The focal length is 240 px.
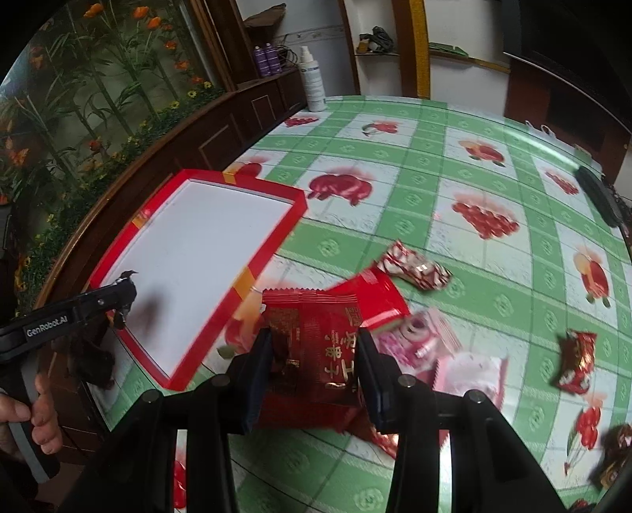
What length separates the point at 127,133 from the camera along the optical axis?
0.66 metres

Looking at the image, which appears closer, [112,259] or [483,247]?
[483,247]

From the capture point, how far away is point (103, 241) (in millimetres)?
678

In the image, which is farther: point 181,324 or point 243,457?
point 181,324

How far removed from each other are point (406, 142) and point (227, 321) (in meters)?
0.38

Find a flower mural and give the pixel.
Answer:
(90, 79)

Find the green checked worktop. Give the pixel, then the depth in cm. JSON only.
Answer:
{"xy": [426, 158], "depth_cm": 31.3}

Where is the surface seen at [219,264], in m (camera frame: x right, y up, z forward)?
(-0.106, 0.008, 0.266)

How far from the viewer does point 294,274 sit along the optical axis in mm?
247

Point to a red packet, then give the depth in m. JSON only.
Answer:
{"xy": [316, 339], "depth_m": 0.107}

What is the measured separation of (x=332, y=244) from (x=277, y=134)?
32.7 centimetres

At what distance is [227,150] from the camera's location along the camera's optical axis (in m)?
1.13

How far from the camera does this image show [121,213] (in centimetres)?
72.1

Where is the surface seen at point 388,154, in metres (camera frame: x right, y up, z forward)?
(0.119, 0.184, 0.334)

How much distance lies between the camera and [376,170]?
1.034 feet

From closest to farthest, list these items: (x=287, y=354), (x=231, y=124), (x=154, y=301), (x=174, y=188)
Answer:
(x=287, y=354) < (x=154, y=301) < (x=174, y=188) < (x=231, y=124)

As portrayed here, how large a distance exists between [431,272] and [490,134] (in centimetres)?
40.6

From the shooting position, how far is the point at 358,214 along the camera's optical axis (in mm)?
276

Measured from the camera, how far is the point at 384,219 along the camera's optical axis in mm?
262
